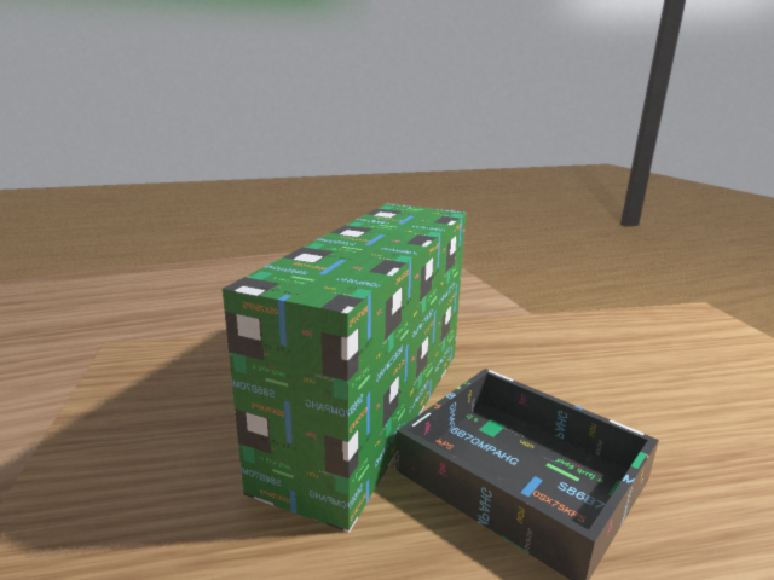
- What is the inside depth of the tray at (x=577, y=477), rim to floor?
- 0.026 meters
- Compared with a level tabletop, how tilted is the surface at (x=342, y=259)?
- 0°
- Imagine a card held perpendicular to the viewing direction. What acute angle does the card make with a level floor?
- 68°
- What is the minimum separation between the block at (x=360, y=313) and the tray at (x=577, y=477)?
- 0.005 meters
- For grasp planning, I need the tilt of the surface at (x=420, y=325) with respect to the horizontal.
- 90°
